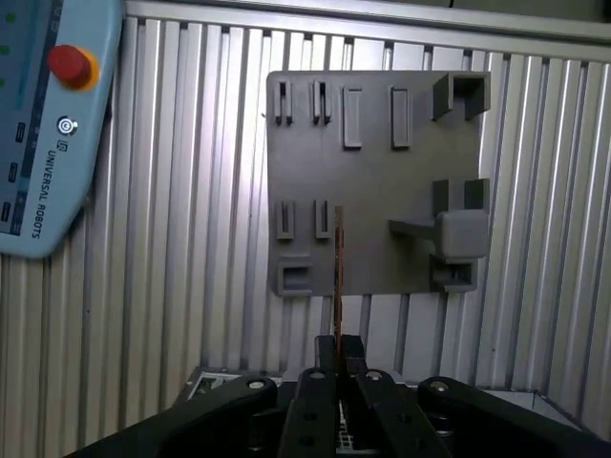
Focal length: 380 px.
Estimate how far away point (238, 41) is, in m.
0.358
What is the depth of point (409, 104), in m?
0.354
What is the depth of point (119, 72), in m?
0.353
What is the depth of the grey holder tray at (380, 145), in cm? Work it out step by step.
True span ≈ 21.4 cm
Opposite edges: (378, 72), (378, 293)
Span in the image = 293 − 72 = 221 px
Depth = focal length × true span ÷ span in the image = 380 × 21.4 ÷ 221 = 36.8 cm
